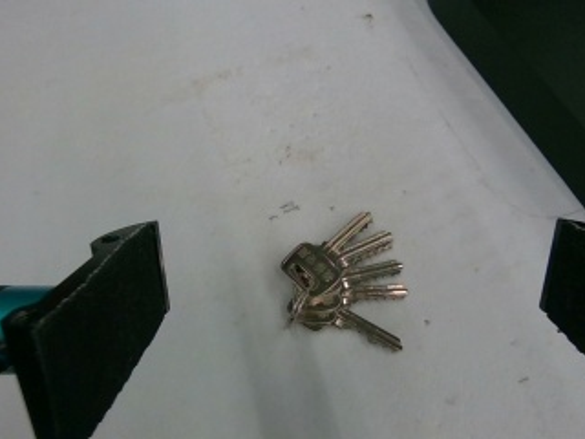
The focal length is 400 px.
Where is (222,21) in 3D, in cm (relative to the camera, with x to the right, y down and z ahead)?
(-4.5, -12.7, 25.5)

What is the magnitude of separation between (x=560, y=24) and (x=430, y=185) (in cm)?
15.2

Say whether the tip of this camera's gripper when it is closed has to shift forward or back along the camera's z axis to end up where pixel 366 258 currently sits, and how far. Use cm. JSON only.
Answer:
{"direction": "forward", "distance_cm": 7.3}

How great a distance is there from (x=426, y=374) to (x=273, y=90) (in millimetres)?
168

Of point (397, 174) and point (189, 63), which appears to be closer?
point (397, 174)

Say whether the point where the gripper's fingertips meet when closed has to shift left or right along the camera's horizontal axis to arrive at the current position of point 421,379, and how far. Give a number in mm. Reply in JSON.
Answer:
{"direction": "right", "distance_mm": 40}

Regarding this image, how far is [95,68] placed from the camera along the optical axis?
242mm

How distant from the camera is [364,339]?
6.72 inches

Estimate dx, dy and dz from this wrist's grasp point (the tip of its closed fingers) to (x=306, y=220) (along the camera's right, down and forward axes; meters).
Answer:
(-0.007, -0.006, 0.083)

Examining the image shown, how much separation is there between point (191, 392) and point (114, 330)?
10.6cm

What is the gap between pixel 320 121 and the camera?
219 mm

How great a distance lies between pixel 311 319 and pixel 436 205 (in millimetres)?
84

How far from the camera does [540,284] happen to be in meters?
0.177

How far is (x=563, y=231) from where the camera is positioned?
0.086m

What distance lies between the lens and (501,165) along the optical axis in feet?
0.666

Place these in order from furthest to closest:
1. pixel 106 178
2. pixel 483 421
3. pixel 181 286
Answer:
pixel 106 178, pixel 181 286, pixel 483 421

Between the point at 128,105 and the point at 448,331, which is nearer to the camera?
the point at 448,331

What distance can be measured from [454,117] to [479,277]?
0.091 meters

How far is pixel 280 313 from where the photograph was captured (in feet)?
0.579

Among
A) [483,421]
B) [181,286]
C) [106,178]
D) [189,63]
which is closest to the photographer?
[483,421]

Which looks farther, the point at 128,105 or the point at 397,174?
the point at 128,105

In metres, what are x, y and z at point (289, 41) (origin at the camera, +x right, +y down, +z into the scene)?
(-0.001, -0.110, 0.246)

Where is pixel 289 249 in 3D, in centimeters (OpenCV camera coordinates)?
(-0.1, 1.4, 18.9)

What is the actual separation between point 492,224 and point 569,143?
0.055 metres

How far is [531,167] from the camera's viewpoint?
20.2 centimetres

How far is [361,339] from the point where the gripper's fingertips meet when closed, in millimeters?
76

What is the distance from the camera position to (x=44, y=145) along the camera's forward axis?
0.221 m
